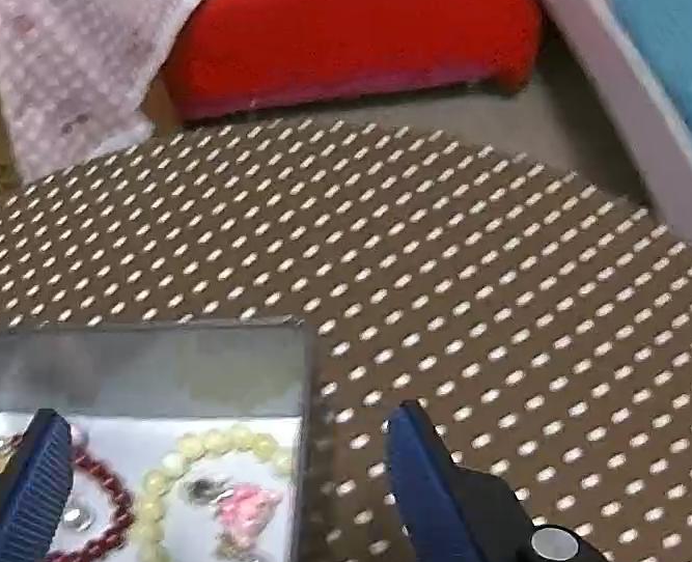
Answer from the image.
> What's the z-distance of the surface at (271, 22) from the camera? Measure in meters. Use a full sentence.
By my estimate, the surface at (271, 22) is 1.164 m from the camera.
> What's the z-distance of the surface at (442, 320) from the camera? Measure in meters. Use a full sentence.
By my estimate, the surface at (442, 320) is 0.246 m from the camera.
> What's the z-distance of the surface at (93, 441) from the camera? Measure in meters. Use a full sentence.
By my estimate, the surface at (93, 441) is 0.226 m from the camera.
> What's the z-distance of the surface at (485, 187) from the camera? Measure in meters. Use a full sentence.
By my estimate, the surface at (485, 187) is 0.283 m from the camera.
